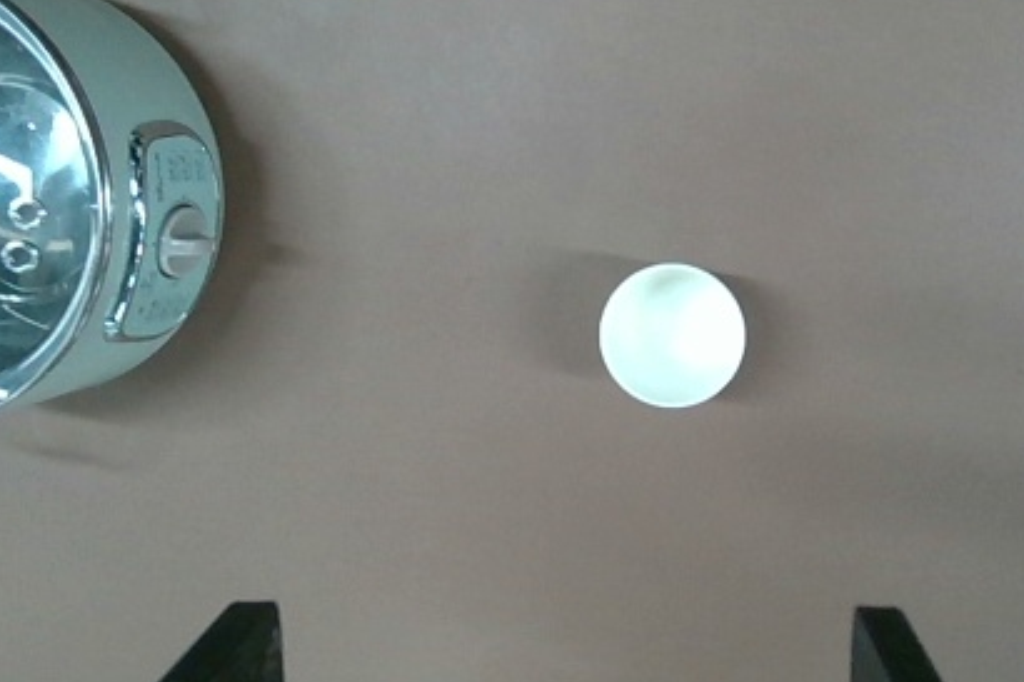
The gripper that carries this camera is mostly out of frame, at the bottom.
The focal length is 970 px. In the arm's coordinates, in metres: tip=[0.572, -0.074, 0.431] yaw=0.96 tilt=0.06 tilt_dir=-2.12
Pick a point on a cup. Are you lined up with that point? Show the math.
Cup: pixel (673, 333)
Where the gripper would land: (652, 346)
Gap right in the image ≈ 0.011 m
Gap up in the image ≈ 0.007 m
Image right, in the arm's axes = (cos(yaw), sin(yaw)) = (cos(0.96), sin(0.96)) = (0.574, 0.819)
Image up, in the arm's axes = (-sin(yaw), cos(yaw)) = (-0.819, 0.574)
Move = gap right × image right + gap up × image up = 0.011 × (0.574, 0.819) + 0.007 × (-0.819, 0.574) = (0.001, 0.013) m
New position = tip + move = (0.572, -0.074) + (0.001, 0.013) = (0.573, -0.061) m
Distance to move = √(0.001² + 0.013²) = 0.013 m
Lined up (within 0.02 m)? 0.013 < 0.02, so yes
